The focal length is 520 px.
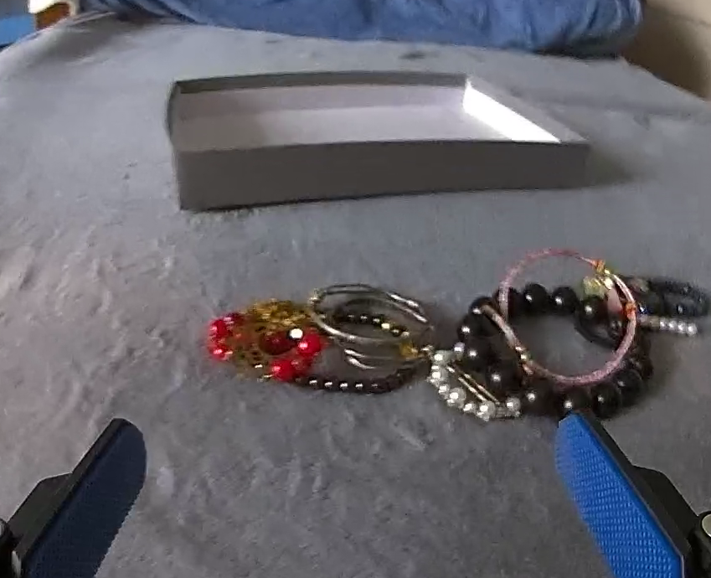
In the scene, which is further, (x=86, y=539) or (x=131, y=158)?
(x=131, y=158)

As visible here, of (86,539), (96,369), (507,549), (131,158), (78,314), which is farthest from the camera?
(131,158)

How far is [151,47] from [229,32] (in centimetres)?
20.2

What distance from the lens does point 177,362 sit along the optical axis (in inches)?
7.42

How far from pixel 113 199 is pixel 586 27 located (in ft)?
3.497

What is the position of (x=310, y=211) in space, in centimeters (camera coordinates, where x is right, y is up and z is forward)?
(-2.6, 4.5, 29.5)

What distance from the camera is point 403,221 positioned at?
29.3 cm

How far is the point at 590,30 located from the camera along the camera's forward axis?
0.952 m

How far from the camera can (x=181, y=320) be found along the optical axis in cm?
21.0

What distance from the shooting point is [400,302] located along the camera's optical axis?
0.231 metres

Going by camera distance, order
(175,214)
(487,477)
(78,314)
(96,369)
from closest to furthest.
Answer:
(487,477) < (96,369) < (78,314) < (175,214)

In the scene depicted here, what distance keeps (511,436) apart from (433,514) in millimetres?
45

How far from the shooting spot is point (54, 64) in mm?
566

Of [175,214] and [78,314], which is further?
[175,214]

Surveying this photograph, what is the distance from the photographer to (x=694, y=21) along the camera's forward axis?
130.0 centimetres

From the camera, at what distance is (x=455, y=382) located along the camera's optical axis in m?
0.187

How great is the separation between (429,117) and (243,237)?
0.267 m

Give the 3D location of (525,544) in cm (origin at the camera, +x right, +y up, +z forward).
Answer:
(5.0, -7.5, 13.3)

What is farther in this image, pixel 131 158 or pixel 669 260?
pixel 131 158

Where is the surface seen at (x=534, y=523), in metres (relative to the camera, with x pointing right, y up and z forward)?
(0.055, -0.071, 0.139)

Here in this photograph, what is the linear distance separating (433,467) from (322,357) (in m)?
0.062

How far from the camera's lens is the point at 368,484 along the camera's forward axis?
0.151 meters

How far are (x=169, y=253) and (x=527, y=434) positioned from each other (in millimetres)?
187
